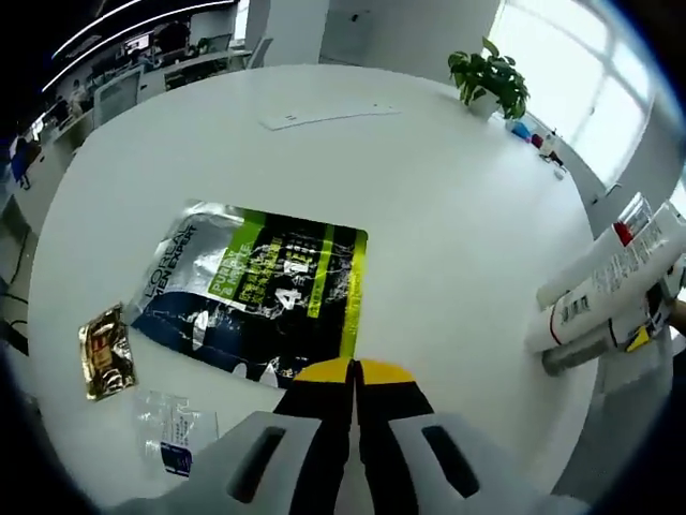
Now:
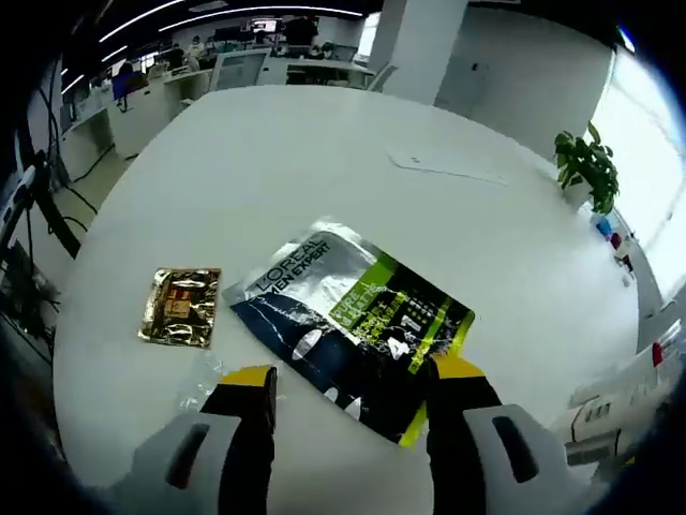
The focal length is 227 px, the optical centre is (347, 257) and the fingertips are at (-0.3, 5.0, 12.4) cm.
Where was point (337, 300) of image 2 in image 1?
[213, 274]
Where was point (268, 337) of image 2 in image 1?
[169, 338]
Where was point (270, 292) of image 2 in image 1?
[156, 295]
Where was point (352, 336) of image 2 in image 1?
[237, 303]
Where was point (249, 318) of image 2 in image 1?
[149, 329]
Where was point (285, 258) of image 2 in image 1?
[161, 257]
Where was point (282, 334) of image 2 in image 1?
[181, 329]
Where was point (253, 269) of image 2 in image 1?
[140, 282]
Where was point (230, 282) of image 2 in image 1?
[126, 304]
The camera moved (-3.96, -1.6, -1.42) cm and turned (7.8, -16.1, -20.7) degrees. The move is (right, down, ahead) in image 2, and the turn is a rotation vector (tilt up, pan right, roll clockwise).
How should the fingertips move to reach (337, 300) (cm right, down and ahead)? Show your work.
Same point in image 1: (213, 274)
Lens distortion: too large to triangulate
Estimated depth ~ 14.4 cm
Right of the camera = (x - centre x) * depth / focal length = (337 - 347) * 14.4 / 227 = -0.6 cm
Down from the camera = (y - centre y) * depth / focal length = (300 - 257) * 14.4 / 227 = 2.7 cm
From the fingertips = (right, down, depth) - fingertips = (-0.6, 2.7, 14.4) - (-0.3, 5.0, 12.4) = (-0.3, -2.3, 2.0) cm
Between the fingers? no
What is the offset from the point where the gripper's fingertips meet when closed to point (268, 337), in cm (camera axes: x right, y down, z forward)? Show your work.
Same point in image 1: (169, 338)
Lens distortion: too large to triangulate
Estimated depth ~ 13.0 cm
Right of the camera ~ -4.9 cm
Down from the camera ~ 5.0 cm
From the fingertips = (right, down, depth) - fingertips = (-4.9, 5.0, 13.0) - (-0.3, 5.0, 12.4) = (-4.6, 0.0, 0.6) cm
Between the fingers? maybe
